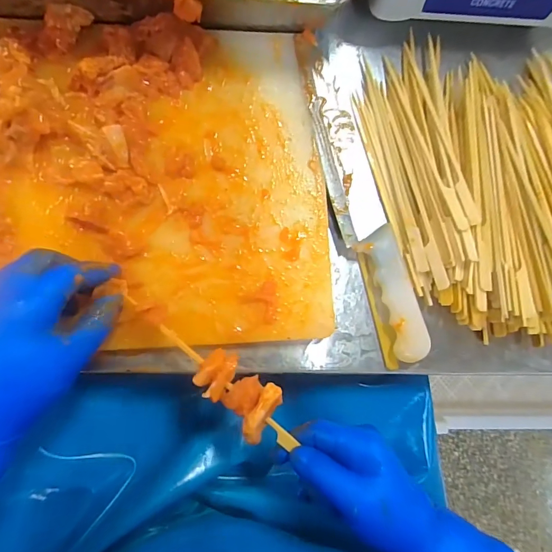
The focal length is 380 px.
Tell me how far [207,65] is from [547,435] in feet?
5.121

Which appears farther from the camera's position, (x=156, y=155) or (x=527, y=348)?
(x=527, y=348)

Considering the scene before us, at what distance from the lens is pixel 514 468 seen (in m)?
1.275

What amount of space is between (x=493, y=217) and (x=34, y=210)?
38.9 centimetres

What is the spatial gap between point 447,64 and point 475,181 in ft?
0.438

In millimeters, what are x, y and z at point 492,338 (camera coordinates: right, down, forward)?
(202, 58, 357)

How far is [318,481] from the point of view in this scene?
0.267 metres

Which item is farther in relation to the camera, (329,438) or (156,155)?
(156,155)

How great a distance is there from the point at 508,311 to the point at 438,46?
268 mm

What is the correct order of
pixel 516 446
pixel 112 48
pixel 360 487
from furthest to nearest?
pixel 516 446 > pixel 112 48 > pixel 360 487

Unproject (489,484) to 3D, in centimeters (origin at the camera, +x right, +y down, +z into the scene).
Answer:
(70.1, 68.4, 125.8)

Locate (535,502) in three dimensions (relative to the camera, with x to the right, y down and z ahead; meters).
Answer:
(0.864, 0.753, 1.276)

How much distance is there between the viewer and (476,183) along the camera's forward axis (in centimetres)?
34.5

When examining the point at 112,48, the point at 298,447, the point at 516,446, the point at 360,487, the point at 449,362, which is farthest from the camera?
the point at 516,446

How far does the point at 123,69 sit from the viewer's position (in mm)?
318

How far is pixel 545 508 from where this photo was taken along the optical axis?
128.6cm

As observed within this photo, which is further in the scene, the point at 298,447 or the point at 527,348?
the point at 527,348

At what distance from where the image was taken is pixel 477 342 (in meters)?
0.354

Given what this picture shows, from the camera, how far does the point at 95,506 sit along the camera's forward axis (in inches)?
12.60

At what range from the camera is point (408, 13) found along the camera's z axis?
1.169ft

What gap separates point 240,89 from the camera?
0.344m

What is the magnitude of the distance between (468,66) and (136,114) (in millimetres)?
324

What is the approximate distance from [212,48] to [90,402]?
0.340 metres
